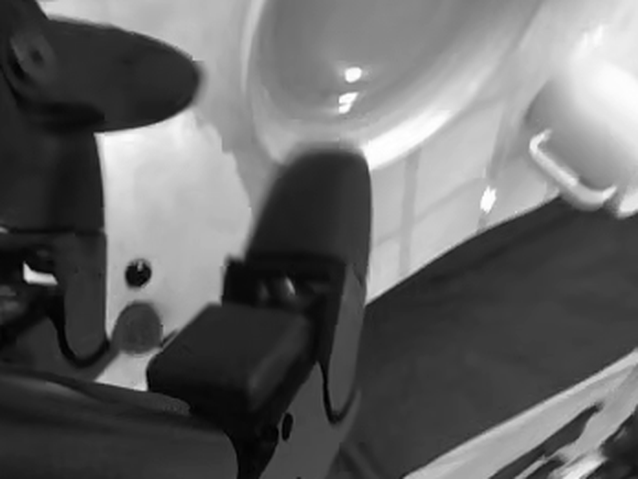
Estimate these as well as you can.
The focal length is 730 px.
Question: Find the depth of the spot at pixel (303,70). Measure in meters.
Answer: 0.353 meters.

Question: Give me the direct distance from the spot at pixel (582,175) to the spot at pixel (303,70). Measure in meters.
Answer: 0.248 meters.

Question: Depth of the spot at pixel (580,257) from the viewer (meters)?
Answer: 1.022 meters.

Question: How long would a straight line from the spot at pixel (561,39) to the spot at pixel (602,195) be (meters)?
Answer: 0.105 meters.

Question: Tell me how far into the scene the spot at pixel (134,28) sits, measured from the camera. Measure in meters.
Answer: 0.275 meters.

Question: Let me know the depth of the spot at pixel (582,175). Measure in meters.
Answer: 0.511 meters.

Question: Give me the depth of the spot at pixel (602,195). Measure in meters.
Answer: 0.495 meters.

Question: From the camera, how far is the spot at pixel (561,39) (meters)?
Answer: 0.486 meters.

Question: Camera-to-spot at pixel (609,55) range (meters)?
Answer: 0.548 meters.

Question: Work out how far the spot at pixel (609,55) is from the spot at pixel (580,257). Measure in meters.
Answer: 0.520 meters.

